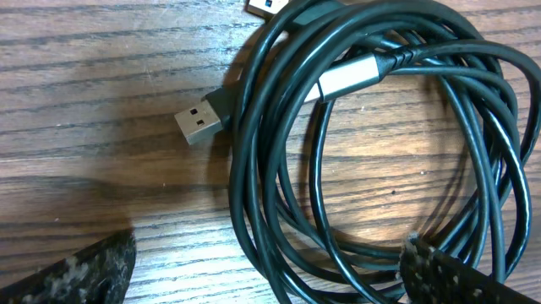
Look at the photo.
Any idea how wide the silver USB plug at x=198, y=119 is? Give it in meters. Maybe 0.012 m.
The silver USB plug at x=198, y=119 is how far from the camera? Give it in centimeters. About 8.9 cm.
